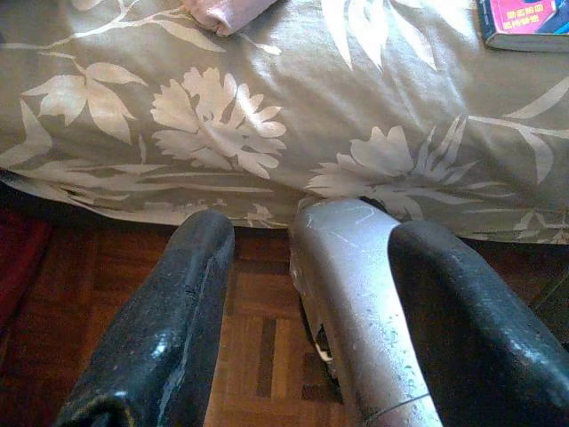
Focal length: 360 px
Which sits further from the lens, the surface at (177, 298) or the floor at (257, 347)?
the floor at (257, 347)
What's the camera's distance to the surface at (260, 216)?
42.6 centimetres
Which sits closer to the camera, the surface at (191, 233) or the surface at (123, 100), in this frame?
the surface at (191, 233)
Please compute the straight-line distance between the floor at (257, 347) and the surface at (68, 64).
50.1 centimetres
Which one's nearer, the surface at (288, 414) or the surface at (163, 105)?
the surface at (163, 105)
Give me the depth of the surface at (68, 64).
26.0 centimetres
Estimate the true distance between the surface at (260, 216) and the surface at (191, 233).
34.1 centimetres
